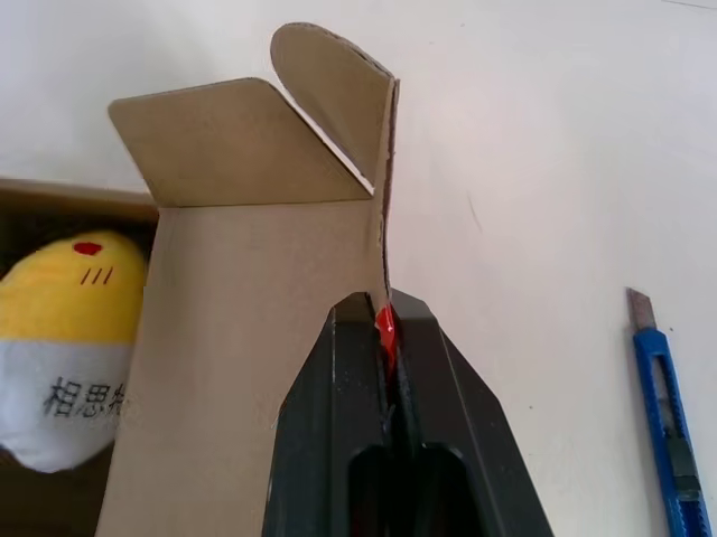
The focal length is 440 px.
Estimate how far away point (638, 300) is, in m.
0.20
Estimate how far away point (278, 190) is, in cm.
14.3
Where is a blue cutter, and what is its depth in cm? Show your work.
Pixel: (655, 363)
Opposite edges: (648, 417), (682, 410)
Size in pixels = sqrt((682 - 648)^2 + (417 - 410)^2) = 35 px
Real size: about 1.4 cm
Depth = focal length * real size / size in pixels = 440 * 1.4 / 35 = 17.6 cm
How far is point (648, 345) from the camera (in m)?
0.19
